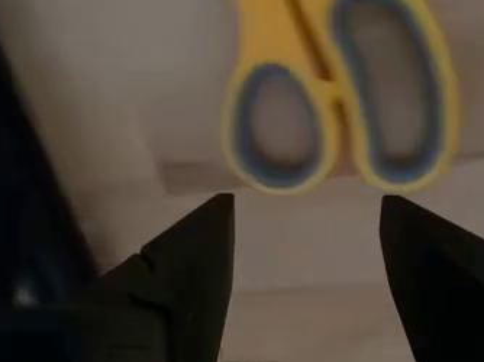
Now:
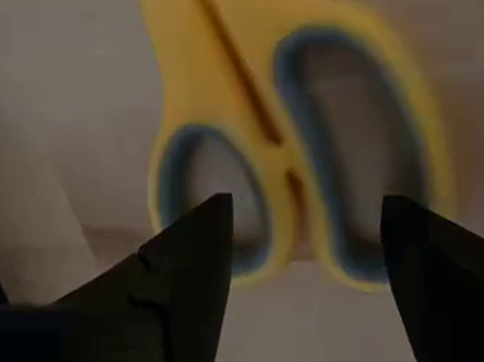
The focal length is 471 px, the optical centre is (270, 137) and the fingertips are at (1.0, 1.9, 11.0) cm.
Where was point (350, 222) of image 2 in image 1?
[384, 139]
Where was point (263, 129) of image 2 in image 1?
[318, 67]
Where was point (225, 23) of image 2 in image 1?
out of view
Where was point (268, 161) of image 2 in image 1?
[321, 91]
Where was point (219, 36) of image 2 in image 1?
out of view
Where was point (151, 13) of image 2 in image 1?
out of view
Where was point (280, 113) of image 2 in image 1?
[332, 54]
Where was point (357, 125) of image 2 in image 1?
[390, 62]
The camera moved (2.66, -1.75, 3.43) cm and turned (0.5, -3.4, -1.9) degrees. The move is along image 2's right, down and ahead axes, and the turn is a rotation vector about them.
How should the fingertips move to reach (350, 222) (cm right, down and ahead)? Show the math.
Match in image 1: (384, 139)
Lens distortion: small
Without the rotation = (384, 139) rotated by (-0.5, 3.4, 1.9) degrees = (414, 147)
Parallax in y = 147 - 222 = -75 px
Pixels from centre = 147 - 137 = 10 px
Depth = (focal length * move down - pixels from centre * move ahead) / parallax = (471 * (-1.75) - 10 * 3.43) / (-75) = (-824.25 - 34.3) / (-75) = -858.55 / (-75) = 11.4 cm
Right of the camera = (x - centre x) * depth / focal length = (350 - 270) * 11.4 / 471 = 1.9 cm
Down from the camera = (y - centre y) * depth / focal length = (222 - 137) * 11.4 / 471 = 2.1 cm
From the fingertips = (right, down, depth) - fingertips = (1.9, 2.1, 11.4) - (1.0, 1.9, 11.0) = (0.9, 0.2, 0.4) cm
Between the fingers? yes
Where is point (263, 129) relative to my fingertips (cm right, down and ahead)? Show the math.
Match in image 1: (318, 67)
Lens distortion: small
Without the rotation = (318, 67) rotated by (-0.5, 3.4, 1.9) degrees = (349, 73)
Parallax in x = 349 - 263 = 86 px
Pixels from centre = 349 - 270 = 79 px
Depth = (focal length * move right - pixels from centre * move ahead) / parallax = (471 * 2.66 - 79 * 3.43) / 86 = (1252.86 - 270.97) / 86 = 981.89 / 86 = 11.4 cm
Right of the camera = (x - centre x) * depth / focal length = (263 - 270) * 11.4 / 471 = -0.2 cm
Down from the camera = (y - centre y) * depth / focal length = (129 - 137) * 11.4 / 471 = -0.2 cm
From the fingertips = (right, down, depth) - fingertips = (-0.2, -0.2, 11.4) - (1.0, 1.9, 11.0) = (-1.2, -2.1, 0.4) cm
Between the fingers? no
